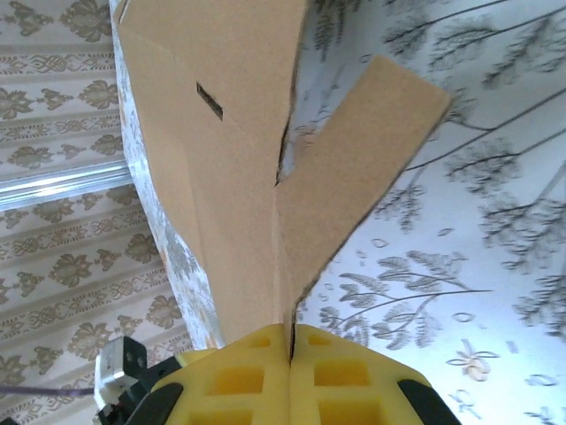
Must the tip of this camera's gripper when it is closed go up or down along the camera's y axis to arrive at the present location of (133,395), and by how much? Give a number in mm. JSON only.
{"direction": "down", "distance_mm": 117}

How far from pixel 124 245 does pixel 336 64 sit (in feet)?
2.297

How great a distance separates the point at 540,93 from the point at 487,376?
0.082 metres

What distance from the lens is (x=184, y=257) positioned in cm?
45.5

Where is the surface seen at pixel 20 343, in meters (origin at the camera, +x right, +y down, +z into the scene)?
(-0.456, 0.225, 0.588)

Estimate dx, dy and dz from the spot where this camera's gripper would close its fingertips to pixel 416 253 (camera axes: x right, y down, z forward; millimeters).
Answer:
(43, -22, 22)

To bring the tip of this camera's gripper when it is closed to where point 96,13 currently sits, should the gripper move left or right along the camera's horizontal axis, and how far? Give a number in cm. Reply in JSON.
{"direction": "left", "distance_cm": 25.5}

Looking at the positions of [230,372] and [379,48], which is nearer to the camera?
[230,372]

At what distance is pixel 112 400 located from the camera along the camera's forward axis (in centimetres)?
29.9

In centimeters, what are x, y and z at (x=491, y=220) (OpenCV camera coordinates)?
(5.4, 0.2, 9.0)

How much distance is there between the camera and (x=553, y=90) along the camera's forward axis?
7.1cm

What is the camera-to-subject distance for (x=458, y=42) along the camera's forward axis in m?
0.085

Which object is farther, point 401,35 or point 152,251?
point 152,251

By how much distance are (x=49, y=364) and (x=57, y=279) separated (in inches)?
5.88

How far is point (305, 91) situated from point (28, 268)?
0.714 meters

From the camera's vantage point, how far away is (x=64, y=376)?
0.588 meters

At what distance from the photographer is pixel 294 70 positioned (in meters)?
0.140

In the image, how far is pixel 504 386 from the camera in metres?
0.100

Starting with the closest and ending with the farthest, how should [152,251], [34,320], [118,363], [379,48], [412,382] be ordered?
1. [412,382]
2. [379,48]
3. [118,363]
4. [34,320]
5. [152,251]

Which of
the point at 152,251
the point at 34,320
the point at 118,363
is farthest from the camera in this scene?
the point at 152,251

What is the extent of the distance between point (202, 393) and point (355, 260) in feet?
0.311

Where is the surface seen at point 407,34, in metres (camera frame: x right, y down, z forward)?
(0.034, -0.050, 0.096)

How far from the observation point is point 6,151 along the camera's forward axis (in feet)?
1.966

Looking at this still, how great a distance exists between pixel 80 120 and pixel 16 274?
30.7 cm

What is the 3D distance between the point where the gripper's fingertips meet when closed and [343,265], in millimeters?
65

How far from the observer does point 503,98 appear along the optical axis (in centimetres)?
8.0

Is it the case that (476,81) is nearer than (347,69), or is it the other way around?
(476,81)
